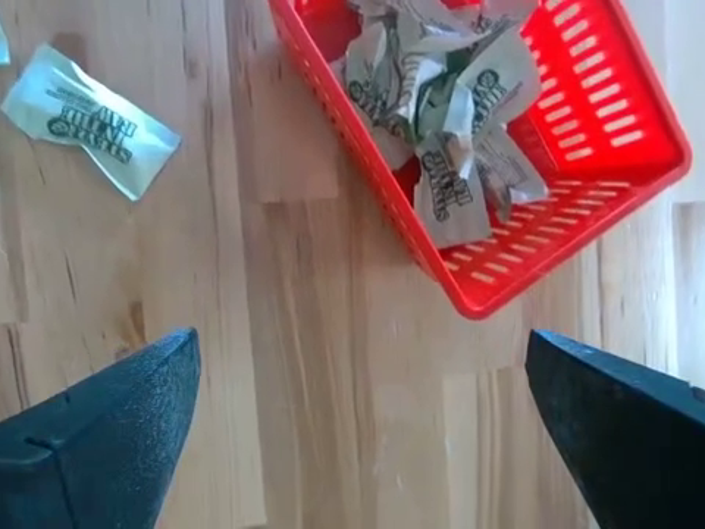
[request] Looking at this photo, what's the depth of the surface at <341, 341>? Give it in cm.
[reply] 21.6
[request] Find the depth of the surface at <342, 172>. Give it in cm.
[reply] 21.5
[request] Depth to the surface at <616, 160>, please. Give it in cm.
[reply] 20.9
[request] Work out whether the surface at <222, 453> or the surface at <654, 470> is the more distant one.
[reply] surface at <222, 453>
